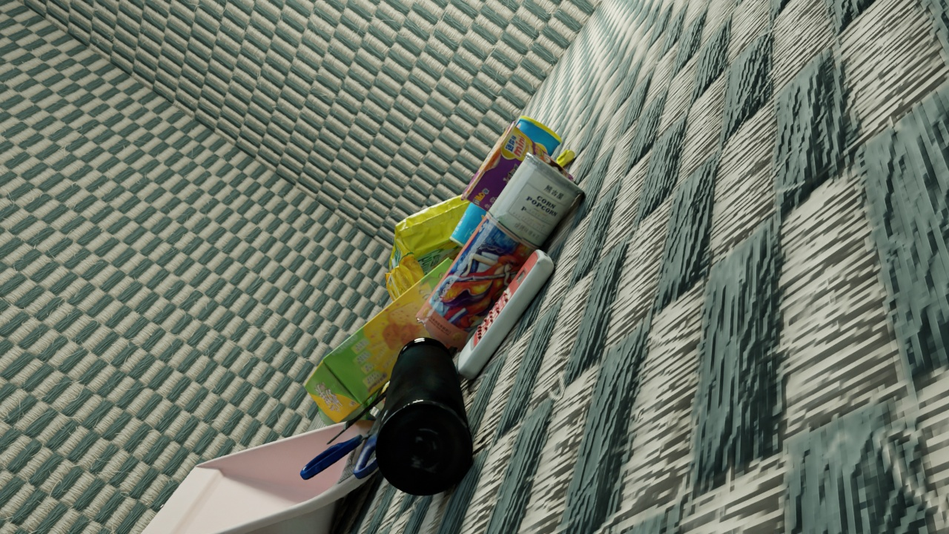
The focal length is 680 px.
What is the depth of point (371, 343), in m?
0.823
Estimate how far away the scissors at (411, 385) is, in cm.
81.9
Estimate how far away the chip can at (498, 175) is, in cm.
100.5
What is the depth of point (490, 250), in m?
0.686
